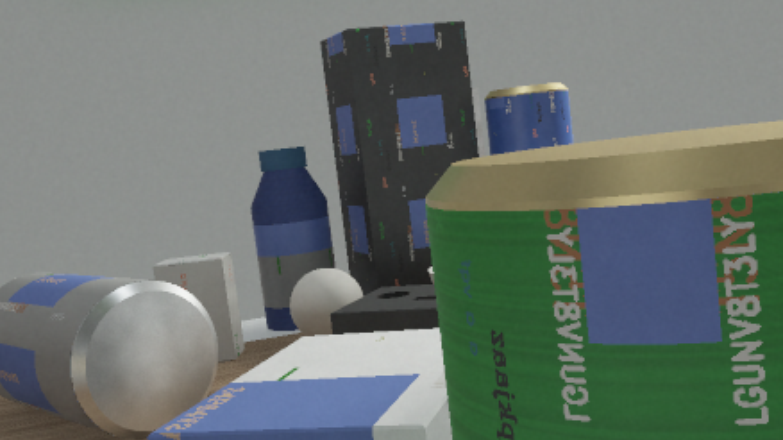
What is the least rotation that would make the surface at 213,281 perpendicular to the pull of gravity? 90 degrees.
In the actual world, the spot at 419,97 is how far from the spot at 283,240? 12.4cm.
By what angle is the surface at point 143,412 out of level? 90 degrees.
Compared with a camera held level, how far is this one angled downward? 5 degrees.
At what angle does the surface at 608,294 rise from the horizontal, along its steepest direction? 90 degrees.
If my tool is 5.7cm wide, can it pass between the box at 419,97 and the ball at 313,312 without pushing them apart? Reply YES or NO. NO.
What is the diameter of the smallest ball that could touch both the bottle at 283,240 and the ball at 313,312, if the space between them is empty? 3.8cm.
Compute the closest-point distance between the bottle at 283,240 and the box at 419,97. 1.0cm.
